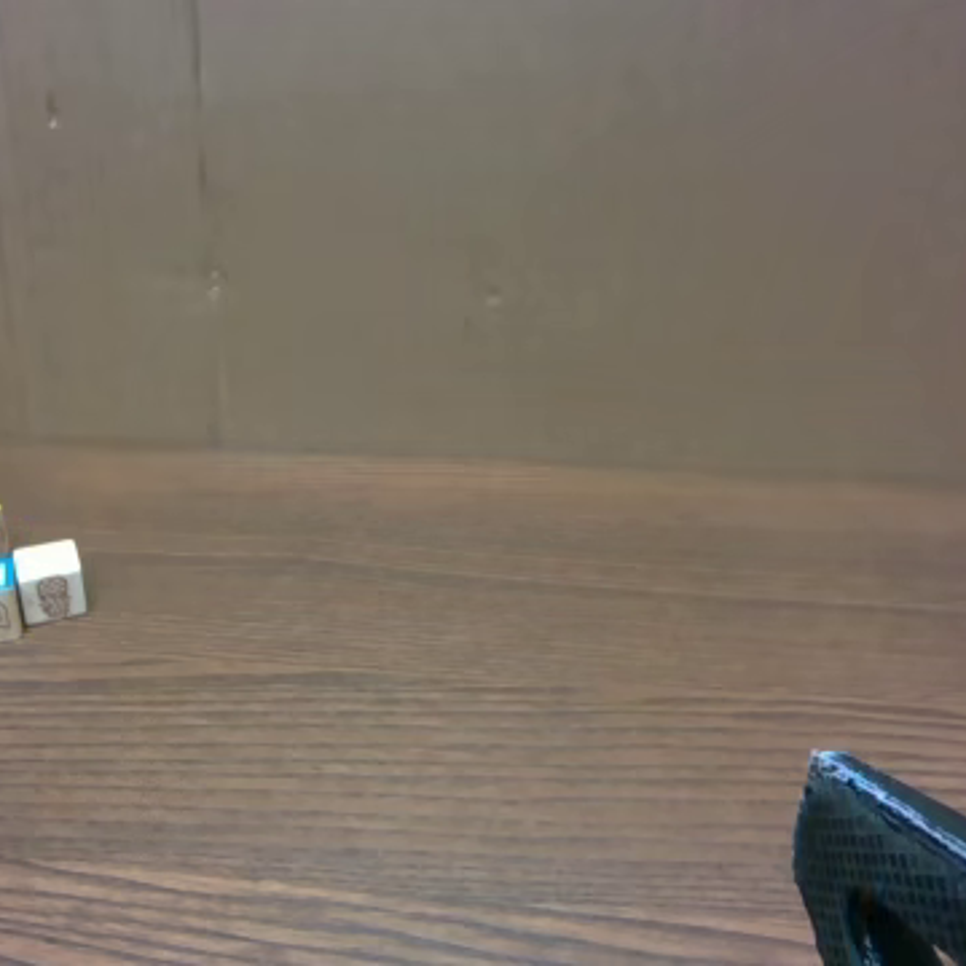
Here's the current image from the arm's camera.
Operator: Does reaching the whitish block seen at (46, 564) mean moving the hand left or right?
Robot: Left for the whitish block seen at (46, 564).
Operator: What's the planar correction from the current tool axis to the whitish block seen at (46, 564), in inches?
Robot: Go 6.5in to the left and 5.9in down.
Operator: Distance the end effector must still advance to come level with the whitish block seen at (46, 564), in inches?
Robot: Something like 12.1in.
